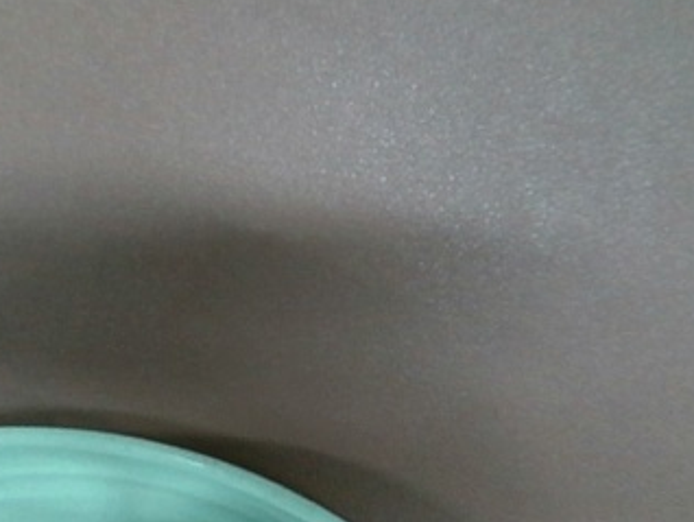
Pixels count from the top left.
The estimated depth of the spot at (470, 199) from the camera is 0.16 m.
In this image, the depth of the spot at (614, 389) is roughly 0.16 m.
From the spot at (614, 389) to the spot at (260, 304) it is 0.07 m.
The 3D distance between the spot at (452, 27) and the spot at (289, 426) comes to 0.08 m.
